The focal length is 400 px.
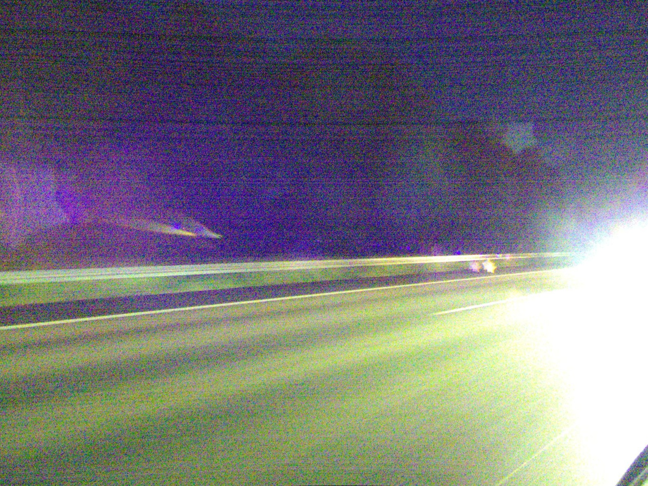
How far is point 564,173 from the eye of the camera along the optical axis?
38186mm

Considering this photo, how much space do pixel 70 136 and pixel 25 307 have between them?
8453 millimetres

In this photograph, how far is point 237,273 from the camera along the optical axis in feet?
45.6

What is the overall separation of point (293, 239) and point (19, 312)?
1636cm

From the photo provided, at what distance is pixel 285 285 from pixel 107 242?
815cm

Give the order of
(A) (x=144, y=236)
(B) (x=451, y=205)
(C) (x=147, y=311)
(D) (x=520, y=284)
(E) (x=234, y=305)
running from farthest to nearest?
(B) (x=451, y=205)
(A) (x=144, y=236)
(D) (x=520, y=284)
(E) (x=234, y=305)
(C) (x=147, y=311)

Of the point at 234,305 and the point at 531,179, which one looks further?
the point at 531,179

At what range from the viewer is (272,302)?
32.5 ft

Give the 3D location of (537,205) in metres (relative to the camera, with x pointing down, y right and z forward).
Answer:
(-4.02, 23.57, 43.15)

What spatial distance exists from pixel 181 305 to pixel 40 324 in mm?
2674

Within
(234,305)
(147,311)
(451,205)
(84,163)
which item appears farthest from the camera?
(451,205)

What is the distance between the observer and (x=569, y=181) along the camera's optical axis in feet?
122

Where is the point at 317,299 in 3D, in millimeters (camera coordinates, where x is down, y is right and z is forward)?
(1402, -149, 10503)

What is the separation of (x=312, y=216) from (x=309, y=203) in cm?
140

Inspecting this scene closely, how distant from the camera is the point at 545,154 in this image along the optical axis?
39206 millimetres

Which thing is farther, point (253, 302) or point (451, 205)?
point (451, 205)

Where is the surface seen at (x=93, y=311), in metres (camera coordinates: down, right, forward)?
(1.39, -4.81, 8.68)

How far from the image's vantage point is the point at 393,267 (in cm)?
1846

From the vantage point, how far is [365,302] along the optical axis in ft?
32.3

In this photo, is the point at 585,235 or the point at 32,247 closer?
the point at 32,247

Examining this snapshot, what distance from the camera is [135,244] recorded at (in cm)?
1730

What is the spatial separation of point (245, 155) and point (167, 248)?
5.29 metres

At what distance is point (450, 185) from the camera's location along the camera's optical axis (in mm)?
26613
